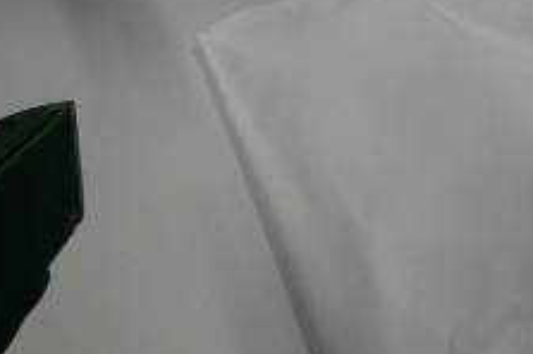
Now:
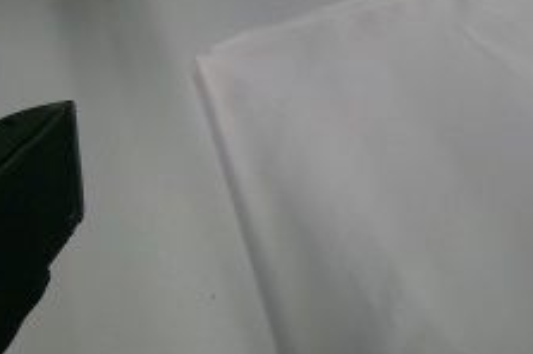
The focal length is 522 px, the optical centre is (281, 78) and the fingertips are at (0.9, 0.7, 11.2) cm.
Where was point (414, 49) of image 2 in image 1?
[389, 21]
